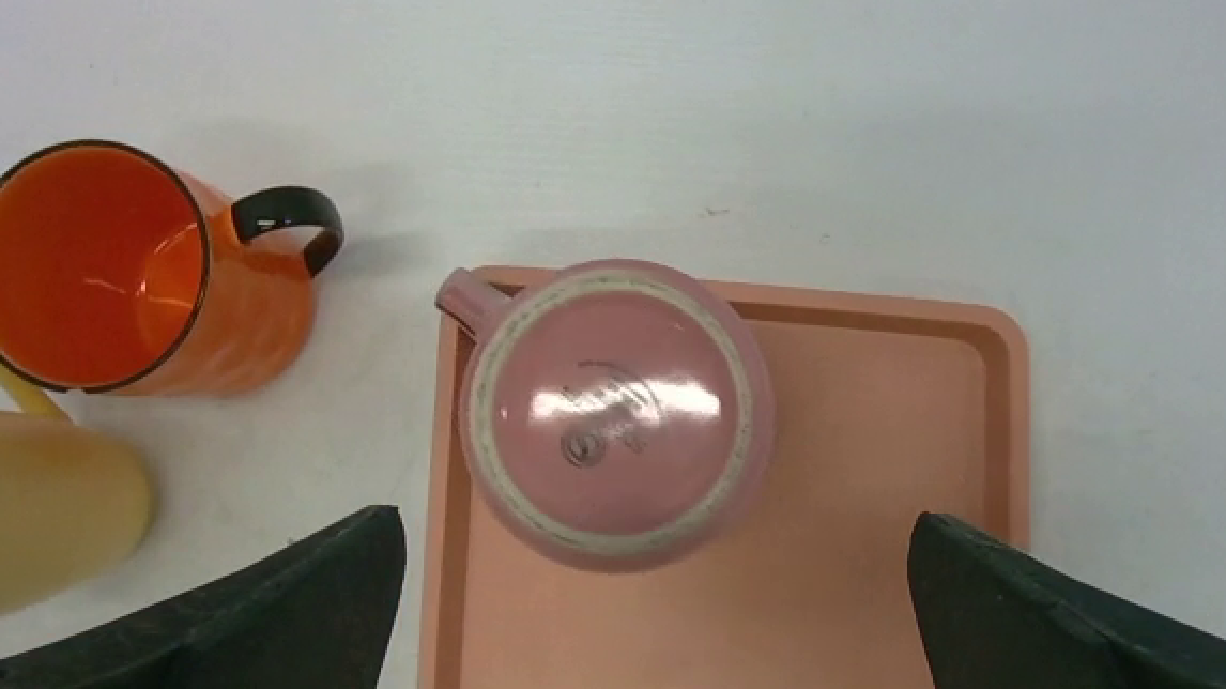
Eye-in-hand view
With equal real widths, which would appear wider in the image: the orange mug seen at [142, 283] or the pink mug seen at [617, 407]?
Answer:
The pink mug.
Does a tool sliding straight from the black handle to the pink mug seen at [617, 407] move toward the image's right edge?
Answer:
Yes.
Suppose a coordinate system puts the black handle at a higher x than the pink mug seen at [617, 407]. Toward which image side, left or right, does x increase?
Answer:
Left.
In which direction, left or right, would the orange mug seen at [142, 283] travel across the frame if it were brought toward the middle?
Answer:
Right.
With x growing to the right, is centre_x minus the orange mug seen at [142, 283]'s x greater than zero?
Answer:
Yes.
